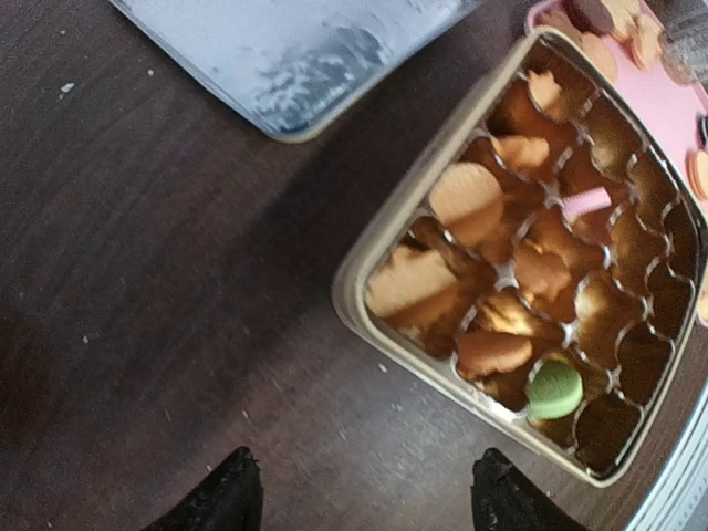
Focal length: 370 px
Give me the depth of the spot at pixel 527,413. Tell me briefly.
From the viewpoint of this photo, the spot at pixel 527,413 is 13.7cm away.
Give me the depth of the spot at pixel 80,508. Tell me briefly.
From the viewpoint of this photo, the spot at pixel 80,508 is 14.2cm away.
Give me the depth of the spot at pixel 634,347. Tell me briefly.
From the viewpoint of this photo, the spot at pixel 634,347 is 17.8cm away.
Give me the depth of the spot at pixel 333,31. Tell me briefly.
From the viewpoint of this photo, the spot at pixel 333,31 is 17.7cm away.
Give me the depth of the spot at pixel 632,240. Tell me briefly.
From the viewpoint of this photo, the spot at pixel 632,240 is 17.1cm away.
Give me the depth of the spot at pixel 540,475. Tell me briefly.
From the viewpoint of this photo, the spot at pixel 540,475 is 20.1cm away.
